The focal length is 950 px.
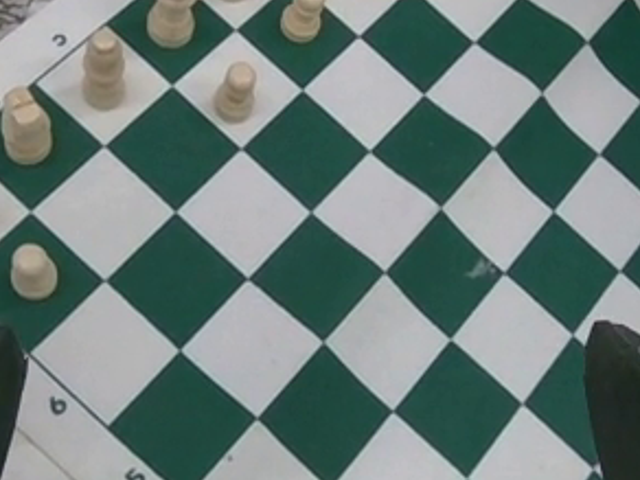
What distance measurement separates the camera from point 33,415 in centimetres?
32.6

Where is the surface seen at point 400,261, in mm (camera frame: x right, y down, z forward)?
(31, 8, 371)

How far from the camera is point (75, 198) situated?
353 millimetres

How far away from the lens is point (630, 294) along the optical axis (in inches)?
15.34

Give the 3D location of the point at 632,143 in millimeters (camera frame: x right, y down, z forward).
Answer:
(137, -42, 413)

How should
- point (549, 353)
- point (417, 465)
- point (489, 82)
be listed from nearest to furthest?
1. point (417, 465)
2. point (549, 353)
3. point (489, 82)

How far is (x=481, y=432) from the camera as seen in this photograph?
1.173 ft

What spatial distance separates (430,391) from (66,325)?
13.5 centimetres

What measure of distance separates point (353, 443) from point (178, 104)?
14.6 cm

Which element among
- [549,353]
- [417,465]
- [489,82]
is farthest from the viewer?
[489,82]

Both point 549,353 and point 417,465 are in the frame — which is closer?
point 417,465

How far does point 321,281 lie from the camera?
0.36 metres

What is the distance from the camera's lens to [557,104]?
0.41m

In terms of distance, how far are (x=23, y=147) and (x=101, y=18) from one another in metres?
0.07

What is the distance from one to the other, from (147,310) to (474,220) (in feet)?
0.44

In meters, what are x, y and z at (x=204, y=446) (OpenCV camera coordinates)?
(-0.040, 0.072, 0.334)

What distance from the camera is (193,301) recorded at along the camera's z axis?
1.147ft

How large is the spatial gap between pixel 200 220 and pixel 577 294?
154 millimetres

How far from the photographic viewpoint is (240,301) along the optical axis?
35.3 centimetres

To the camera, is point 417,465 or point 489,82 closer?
point 417,465

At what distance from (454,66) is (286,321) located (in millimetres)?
136

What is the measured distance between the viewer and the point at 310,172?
1.232 feet
